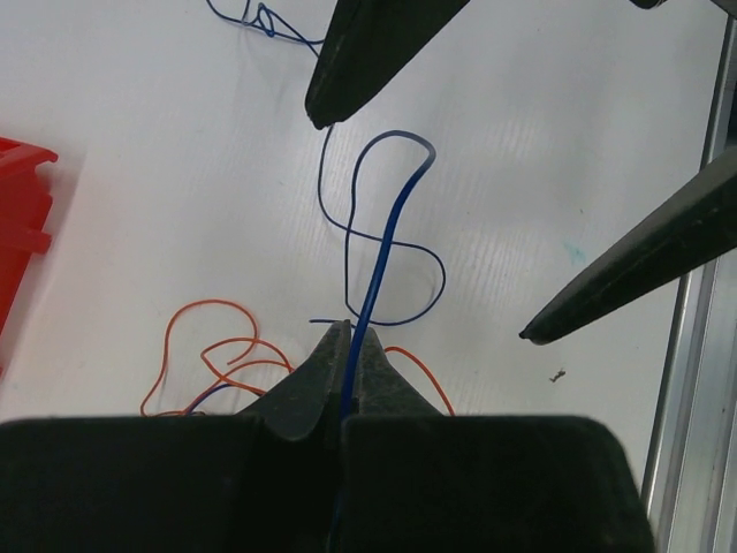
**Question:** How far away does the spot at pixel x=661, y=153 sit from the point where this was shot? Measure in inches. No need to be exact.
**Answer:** Maybe 13 in.

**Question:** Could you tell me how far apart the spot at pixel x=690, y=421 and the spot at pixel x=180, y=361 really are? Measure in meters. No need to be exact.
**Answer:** Around 0.34 m.

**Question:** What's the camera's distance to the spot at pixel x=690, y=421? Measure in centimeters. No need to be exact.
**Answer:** 30 cm.

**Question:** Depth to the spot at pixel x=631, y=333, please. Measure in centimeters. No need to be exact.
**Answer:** The spot at pixel x=631, y=333 sits about 31 cm away.

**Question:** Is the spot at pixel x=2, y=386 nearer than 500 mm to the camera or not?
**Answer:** Yes

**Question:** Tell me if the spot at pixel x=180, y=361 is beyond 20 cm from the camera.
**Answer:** Yes

